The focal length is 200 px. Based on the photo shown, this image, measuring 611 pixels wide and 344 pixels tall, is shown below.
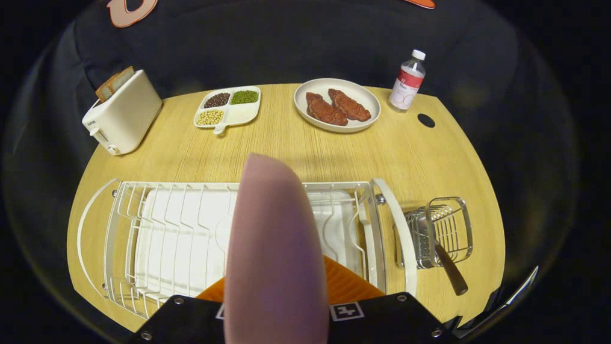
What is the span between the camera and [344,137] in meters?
0.38

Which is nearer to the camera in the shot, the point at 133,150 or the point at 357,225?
the point at 357,225

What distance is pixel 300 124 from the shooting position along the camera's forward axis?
0.39 metres

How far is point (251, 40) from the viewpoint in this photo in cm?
38.9

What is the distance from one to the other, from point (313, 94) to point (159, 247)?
1.530 feet

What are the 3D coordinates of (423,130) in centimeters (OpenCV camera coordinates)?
(28.8, -11.5, 40.8)

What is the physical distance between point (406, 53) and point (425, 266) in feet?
1.91

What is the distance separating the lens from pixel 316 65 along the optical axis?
0.47 metres

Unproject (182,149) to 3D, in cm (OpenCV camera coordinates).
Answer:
(-25.2, -5.5, 34.6)

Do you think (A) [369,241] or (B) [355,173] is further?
(B) [355,173]

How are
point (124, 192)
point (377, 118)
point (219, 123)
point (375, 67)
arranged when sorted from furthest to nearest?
point (375, 67) → point (377, 118) → point (219, 123) → point (124, 192)

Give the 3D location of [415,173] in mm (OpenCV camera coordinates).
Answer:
(213, 3, 339)

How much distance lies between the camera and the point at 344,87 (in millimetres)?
452

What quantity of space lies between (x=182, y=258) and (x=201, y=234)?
2.29 inches

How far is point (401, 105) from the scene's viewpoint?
16.23 inches

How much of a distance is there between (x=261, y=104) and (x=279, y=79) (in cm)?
15.6

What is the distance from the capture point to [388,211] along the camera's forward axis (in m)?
0.30

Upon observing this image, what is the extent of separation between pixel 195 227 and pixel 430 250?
1.051 ft

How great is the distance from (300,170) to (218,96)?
31.1 centimetres

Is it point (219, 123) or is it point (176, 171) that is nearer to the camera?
point (176, 171)

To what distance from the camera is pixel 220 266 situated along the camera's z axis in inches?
9.07

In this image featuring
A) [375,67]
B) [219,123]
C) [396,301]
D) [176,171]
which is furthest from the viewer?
[375,67]

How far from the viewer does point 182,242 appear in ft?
0.79
